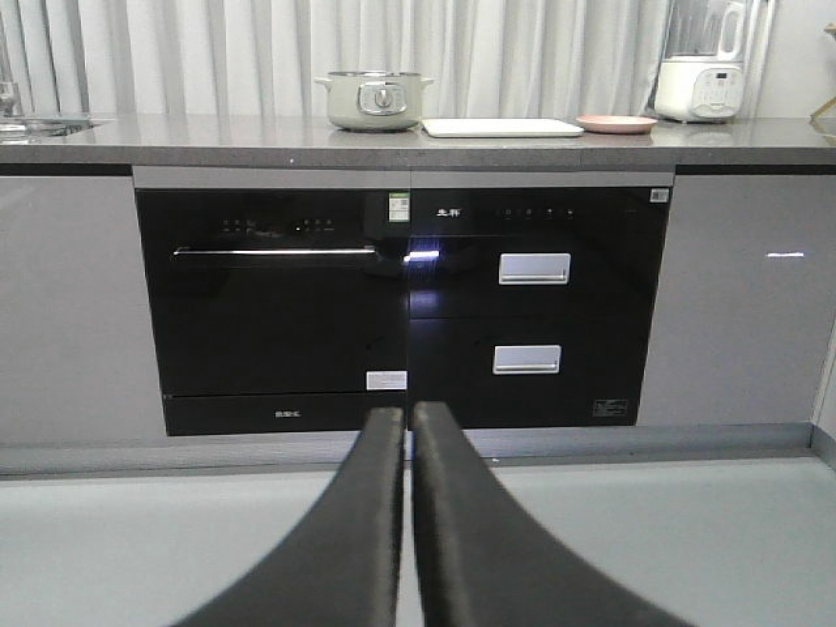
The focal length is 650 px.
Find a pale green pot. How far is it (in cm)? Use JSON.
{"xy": [375, 101], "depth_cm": 154.8}
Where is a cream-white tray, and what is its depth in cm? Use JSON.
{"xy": [503, 127], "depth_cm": 166.4}
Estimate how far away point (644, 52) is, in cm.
196.2
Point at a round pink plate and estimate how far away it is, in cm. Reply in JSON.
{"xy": [617, 124], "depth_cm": 159.8}
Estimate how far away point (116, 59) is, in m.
1.912
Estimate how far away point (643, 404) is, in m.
1.663
